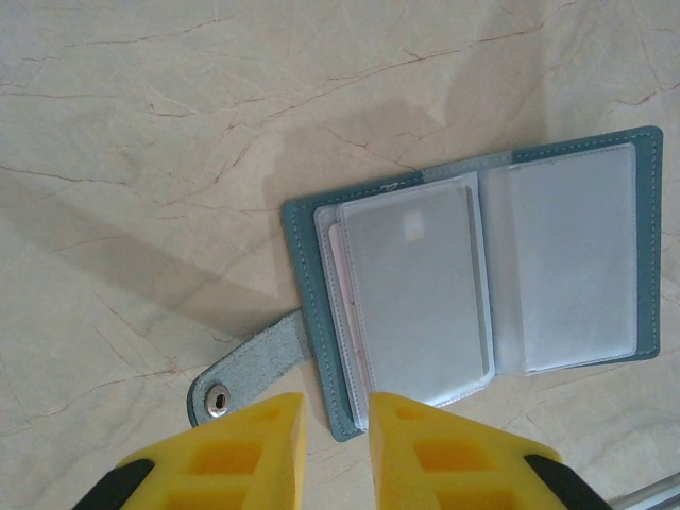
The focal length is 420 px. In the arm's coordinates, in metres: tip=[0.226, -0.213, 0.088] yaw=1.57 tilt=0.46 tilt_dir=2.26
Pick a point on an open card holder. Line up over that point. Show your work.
Open card holder: at (478, 276)
Going straight down, the gripper lands at: (269, 322)
Error right in the image ~ 0.087 m
Error up in the image ~ 0.012 m
Image right, in the arm's axes = (cos(yaw), sin(yaw)) = (cos(1.57), sin(1.57)) = (0.001, 1.000)
Image up, in the arm's axes = (-sin(yaw), cos(yaw)) = (-1.000, 0.001)
Move = error right * image right + error up * image up = 0.087 * (0.001, 1.000) + 0.012 * (-1.000, 0.001) = (-0.012, 0.087) m
New position = tip + move = (0.226, -0.213) + (-0.012, 0.087) = (0.214, -0.126) m
Distance to move = sqrt((-0.012)**2 + 0.087**2) = 0.088 m
Lined up before moving (within 0.02 m)? 0.088 >= 0.02, so no
